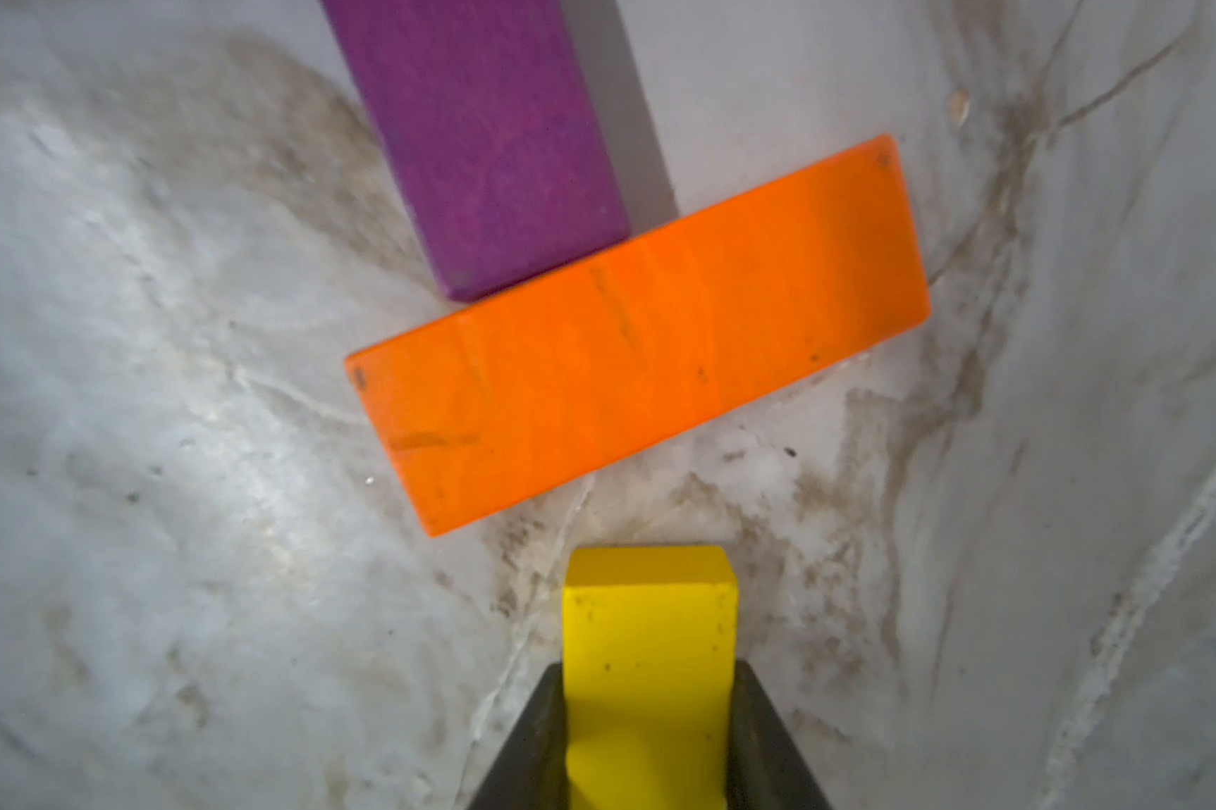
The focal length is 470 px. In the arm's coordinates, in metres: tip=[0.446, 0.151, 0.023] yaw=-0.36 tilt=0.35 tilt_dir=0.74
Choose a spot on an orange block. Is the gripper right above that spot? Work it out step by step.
Orange block: pixel (633, 336)
Spot straight below the gripper: (651, 687)
Offset right in the image ~ -0.005 m
Offset up in the image ~ 0.065 m
Image right, in the arm's axes = (cos(yaw), sin(yaw)) = (cos(-0.36), sin(-0.36)) = (0.936, -0.352)
Image up, in the arm's axes = (-sin(yaw), cos(yaw)) = (0.352, 0.936)
Move = offset right * image right + offset up * image up = -0.005 * (0.936, -0.352) + 0.065 * (0.352, 0.936) = (0.018, 0.063) m
Target = tip + move = (0.446, 0.151) + (0.018, 0.063) = (0.464, 0.214) m
Length of the move = sqrt(0.018**2 + 0.063**2) = 0.066 m
Lined up (within 0.02 m)? 0.066 >= 0.02, so no
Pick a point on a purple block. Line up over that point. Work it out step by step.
Purple block: pixel (478, 144)
Spot straight below the gripper: (651, 687)
Offset right in the image ~ -0.027 m
Offset up in the image ~ 0.088 m
Image right, in the arm's axes = (cos(yaw), sin(yaw)) = (cos(-0.36), sin(-0.36)) = (0.936, -0.352)
Image up, in the arm's axes = (-sin(yaw), cos(yaw)) = (0.352, 0.936)
Move = offset right * image right + offset up * image up = -0.027 * (0.936, -0.352) + 0.088 * (0.352, 0.936) = (0.006, 0.092) m
Target = tip + move = (0.446, 0.151) + (0.006, 0.092) = (0.452, 0.243) m
Length of the move = sqrt(0.006**2 + 0.092**2) = 0.092 m
Already lined up (within 0.02 m)? 0.092 >= 0.02, so no
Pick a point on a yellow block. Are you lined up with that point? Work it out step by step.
Yellow block: pixel (650, 606)
Spot straight below the gripper: (651, 687)
Offset right in the image ~ -0.002 m
Offset up in the image ~ 0.023 m
Image right, in the arm's axes = (cos(yaw), sin(yaw)) = (cos(-0.36), sin(-0.36)) = (0.936, -0.352)
Image up, in the arm's axes = (-sin(yaw), cos(yaw)) = (0.352, 0.936)
Move = offset right * image right + offset up * image up = -0.002 * (0.936, -0.352) + 0.023 * (0.352, 0.936) = (0.006, 0.022) m
Target = tip + move = (0.446, 0.151) + (0.006, 0.022) = (0.452, 0.173) m
Length of the move = sqrt(0.006**2 + 0.022**2) = 0.023 m
Lined up (within 0.02 m)? 0.023 >= 0.02, so no
